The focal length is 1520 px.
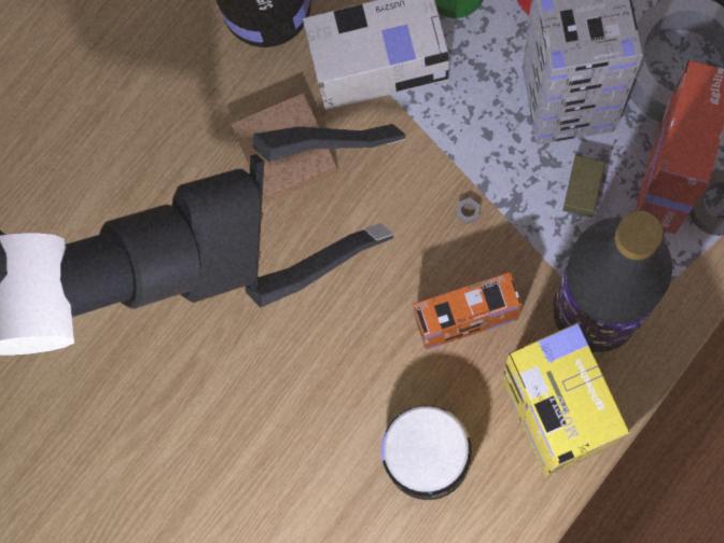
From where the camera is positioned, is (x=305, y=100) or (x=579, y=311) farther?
(x=305, y=100)

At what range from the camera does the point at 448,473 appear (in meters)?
1.183

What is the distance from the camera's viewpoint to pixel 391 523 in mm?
1277

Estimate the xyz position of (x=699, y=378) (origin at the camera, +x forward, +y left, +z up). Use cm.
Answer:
(218.3, -48.9, -15.5)

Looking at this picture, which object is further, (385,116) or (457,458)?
(385,116)

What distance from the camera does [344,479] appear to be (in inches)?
50.65

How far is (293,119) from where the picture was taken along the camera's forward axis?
1.326 m

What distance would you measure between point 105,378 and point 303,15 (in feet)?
1.188

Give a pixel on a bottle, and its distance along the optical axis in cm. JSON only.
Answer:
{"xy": [614, 279], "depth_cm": 107.6}

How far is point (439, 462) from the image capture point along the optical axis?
1.185 metres

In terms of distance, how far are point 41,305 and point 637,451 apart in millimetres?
1349

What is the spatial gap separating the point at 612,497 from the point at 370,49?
1074 millimetres

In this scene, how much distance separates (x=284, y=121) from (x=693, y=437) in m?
1.067

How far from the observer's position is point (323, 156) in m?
1.317

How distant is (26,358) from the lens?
4.339ft

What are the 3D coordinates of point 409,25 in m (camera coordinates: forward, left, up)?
(1.282, -0.041, 0.208)

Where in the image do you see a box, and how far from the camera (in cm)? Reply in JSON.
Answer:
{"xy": [468, 310], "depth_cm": 122.8}

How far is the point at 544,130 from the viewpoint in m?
1.292
